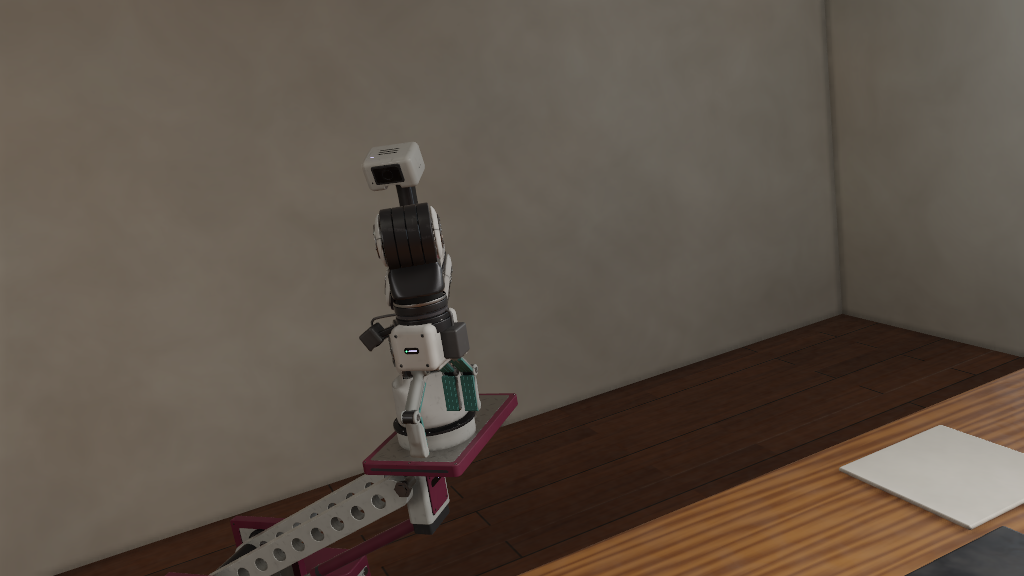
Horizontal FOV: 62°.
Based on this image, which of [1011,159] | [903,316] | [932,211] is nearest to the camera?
[1011,159]

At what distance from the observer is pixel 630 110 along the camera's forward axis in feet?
12.885

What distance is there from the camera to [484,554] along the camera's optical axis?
2883mm

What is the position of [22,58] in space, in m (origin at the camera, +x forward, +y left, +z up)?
(2.883, 1.649, 0.773)

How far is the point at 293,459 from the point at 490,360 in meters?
0.940

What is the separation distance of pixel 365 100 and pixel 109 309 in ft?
4.072

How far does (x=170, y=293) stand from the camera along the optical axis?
10.507ft

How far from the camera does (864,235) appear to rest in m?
4.436

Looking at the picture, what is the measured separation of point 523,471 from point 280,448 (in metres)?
0.991

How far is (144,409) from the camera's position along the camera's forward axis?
3.229 meters

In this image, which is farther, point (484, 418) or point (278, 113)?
point (278, 113)

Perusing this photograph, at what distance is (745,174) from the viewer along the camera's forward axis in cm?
427.0

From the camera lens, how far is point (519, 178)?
374.2cm

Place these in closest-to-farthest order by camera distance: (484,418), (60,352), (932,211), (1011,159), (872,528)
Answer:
(872,528), (484,418), (60,352), (1011,159), (932,211)

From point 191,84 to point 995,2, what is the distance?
3.209m

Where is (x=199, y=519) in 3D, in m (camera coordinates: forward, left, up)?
(3.383, 1.235, -0.915)

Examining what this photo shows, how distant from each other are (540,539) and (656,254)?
1681 mm

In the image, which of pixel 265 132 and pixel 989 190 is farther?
pixel 989 190

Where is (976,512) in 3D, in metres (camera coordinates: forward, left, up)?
(1.319, -0.716, -0.346)

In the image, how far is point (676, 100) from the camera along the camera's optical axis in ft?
13.208

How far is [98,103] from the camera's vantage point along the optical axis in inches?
118.15

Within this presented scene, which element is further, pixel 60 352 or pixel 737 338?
pixel 737 338

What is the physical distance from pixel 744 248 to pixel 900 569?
323.6cm
